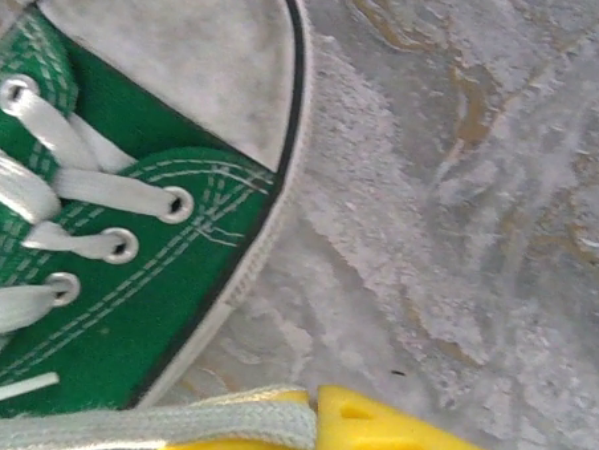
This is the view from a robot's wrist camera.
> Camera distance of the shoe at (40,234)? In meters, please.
0.115 meters
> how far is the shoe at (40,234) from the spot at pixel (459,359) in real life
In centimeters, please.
13.6 centimeters
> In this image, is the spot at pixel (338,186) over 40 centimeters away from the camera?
Nope
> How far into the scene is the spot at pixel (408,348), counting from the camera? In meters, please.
0.174 meters
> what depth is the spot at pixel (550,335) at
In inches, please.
7.3 inches
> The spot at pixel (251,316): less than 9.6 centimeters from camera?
Nope
